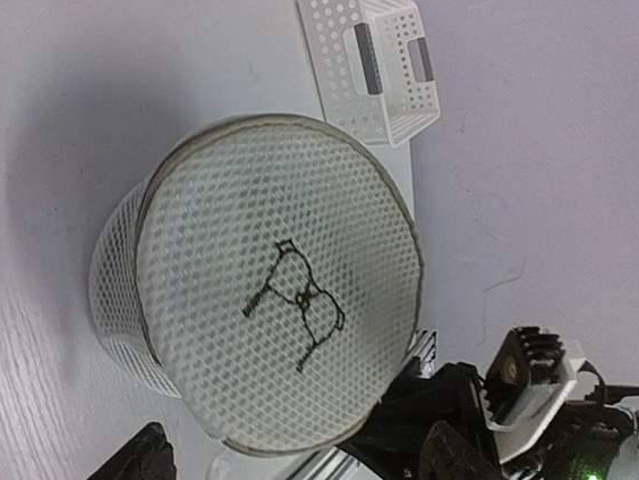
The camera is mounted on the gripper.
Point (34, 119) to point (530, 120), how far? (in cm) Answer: Approximately 78 centimetres
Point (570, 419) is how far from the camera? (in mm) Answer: Approximately 211 millimetres
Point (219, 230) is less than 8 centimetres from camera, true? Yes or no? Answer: No
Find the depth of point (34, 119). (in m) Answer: Approximately 0.17 metres
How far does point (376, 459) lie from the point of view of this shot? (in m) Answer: Approximately 0.21 metres
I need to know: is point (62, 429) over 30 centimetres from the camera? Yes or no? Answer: No
